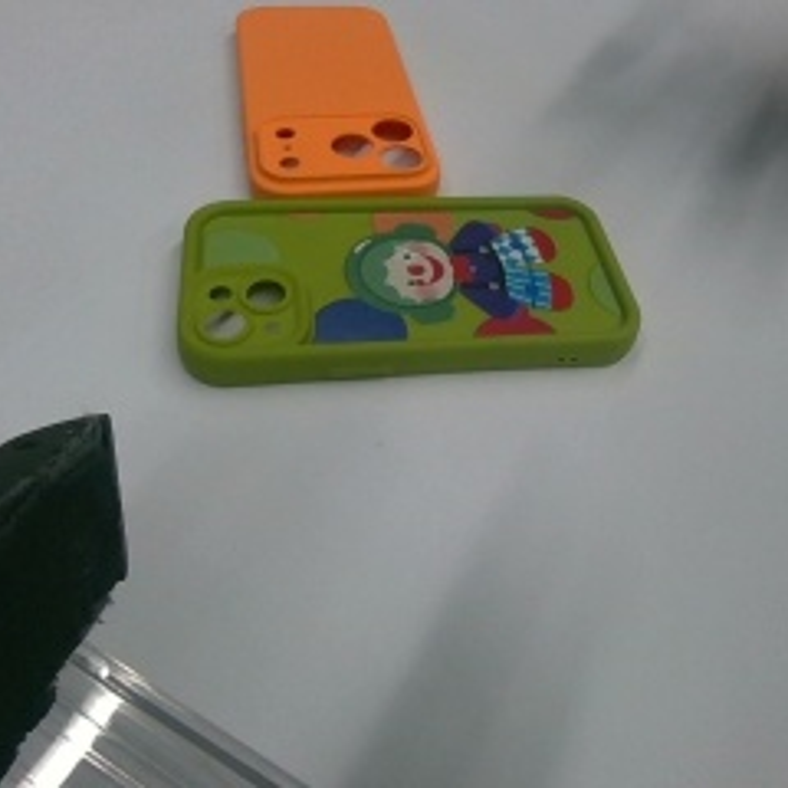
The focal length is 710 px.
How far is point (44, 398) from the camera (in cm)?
20.3
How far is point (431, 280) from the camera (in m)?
0.23
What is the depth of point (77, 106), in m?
0.29
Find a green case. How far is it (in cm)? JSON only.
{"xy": [408, 293], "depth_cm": 22.5}
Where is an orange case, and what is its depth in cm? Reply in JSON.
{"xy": [329, 100], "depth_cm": 29.7}
